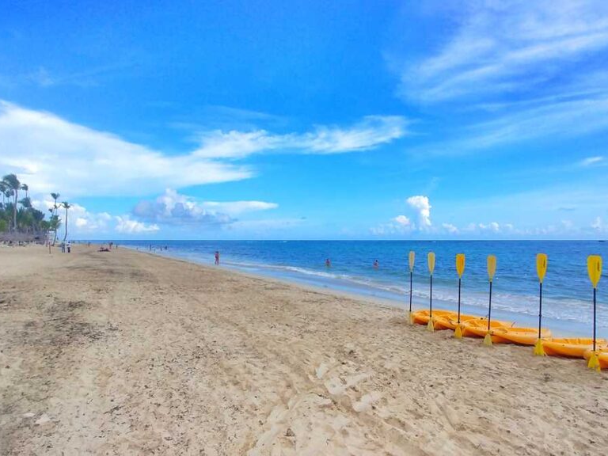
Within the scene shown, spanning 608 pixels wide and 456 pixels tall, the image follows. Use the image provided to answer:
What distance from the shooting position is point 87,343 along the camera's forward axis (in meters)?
7.18

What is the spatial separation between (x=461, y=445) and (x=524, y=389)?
7.19 feet

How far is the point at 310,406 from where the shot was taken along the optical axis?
4.80 meters

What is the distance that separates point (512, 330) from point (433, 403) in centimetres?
458

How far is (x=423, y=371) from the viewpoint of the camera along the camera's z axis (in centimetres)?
616

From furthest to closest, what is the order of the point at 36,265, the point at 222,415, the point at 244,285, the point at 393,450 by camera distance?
the point at 36,265, the point at 244,285, the point at 222,415, the point at 393,450

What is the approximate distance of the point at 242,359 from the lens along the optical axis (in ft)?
21.7

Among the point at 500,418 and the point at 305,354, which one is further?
the point at 305,354

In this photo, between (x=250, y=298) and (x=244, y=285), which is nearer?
(x=250, y=298)

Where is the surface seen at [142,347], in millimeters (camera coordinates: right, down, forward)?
(-2842, 2114, 7042)

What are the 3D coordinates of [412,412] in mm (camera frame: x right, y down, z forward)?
(1266, 2165, 4643)

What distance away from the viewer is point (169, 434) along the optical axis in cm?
405

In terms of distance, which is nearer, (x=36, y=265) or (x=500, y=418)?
(x=500, y=418)

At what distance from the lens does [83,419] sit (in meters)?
4.31

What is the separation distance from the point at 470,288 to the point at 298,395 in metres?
17.0

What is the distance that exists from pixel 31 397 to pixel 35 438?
114cm

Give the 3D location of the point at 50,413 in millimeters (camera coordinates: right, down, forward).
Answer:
(-2797, 2052, 4432)

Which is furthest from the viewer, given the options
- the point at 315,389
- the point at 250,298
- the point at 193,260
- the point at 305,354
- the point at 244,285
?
the point at 193,260

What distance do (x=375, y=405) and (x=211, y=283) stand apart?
1422 cm

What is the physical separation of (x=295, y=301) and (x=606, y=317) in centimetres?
1015

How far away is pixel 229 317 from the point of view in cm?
1026

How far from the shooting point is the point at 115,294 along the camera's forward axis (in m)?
13.1

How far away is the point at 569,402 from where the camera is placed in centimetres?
510
